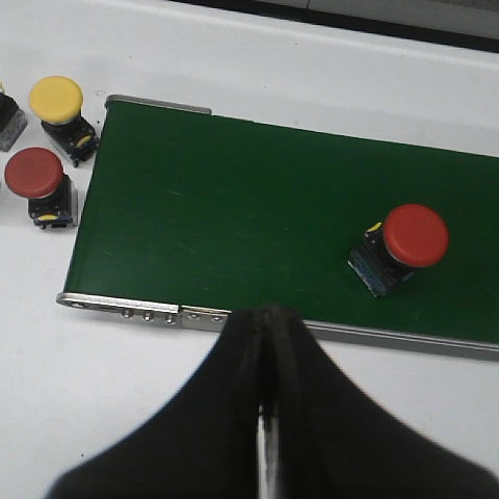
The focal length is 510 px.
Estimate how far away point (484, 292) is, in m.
0.366
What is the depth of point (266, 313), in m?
0.119
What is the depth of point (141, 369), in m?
0.387
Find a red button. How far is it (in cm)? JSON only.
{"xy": [415, 231], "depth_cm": 30.3}
